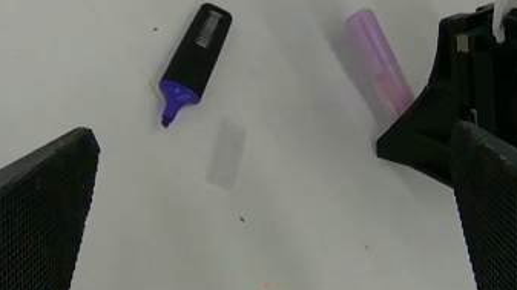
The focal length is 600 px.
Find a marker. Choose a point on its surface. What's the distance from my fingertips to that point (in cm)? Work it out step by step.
Where the fingertips would meet: at (268, 139), depth ≈ 14.9 cm
Marker: at (194, 54), depth ≈ 38.4 cm
Forward = object depth − fingertip depth = 38.4 − 14.9 = 23.5 cm
Right of the fingertips ≈ -5.0 cm
Down from the fingertips ≈ -2.5 cm
Straight-line distance = √(forward² + right² + down²) = √(23.5² + (-5.0)² + (-2.5)²) = 24.2 cm
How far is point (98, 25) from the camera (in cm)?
38.6
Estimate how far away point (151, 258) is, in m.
0.326
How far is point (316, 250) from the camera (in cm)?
36.3
